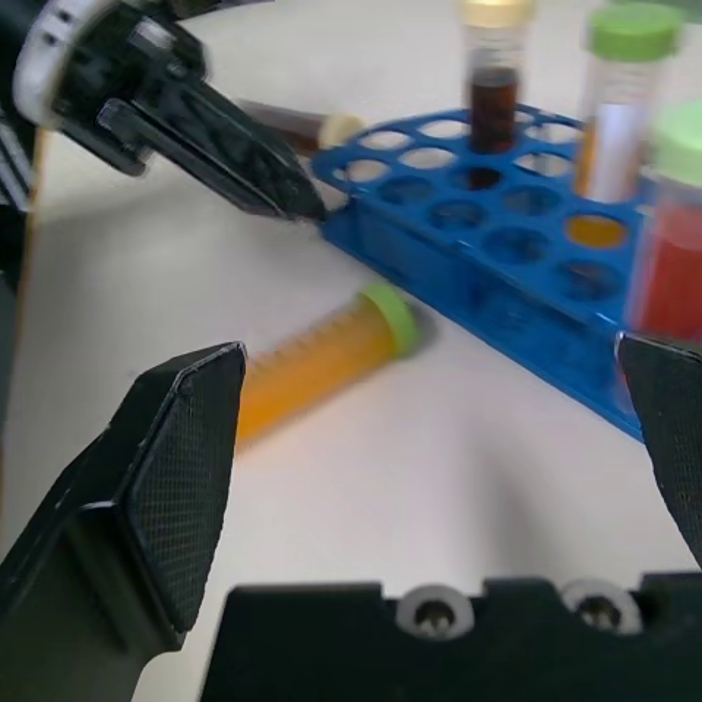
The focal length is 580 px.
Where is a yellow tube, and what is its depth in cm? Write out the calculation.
Position in the image: (373, 329)
Edges: (298, 335), (331, 392)
Apparent span = √((331 − 298)² + (392 − 335)²) = 66 px
Actual span ≈ 2.9 cm
Distance = focal length × actual span / apparent span = 580 × 2.9 / 66 = 25.5 cm
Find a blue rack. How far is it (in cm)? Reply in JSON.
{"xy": [487, 255], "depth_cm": 24.7}
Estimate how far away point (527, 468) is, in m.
0.220
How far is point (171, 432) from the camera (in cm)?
7.2
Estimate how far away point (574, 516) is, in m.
0.205
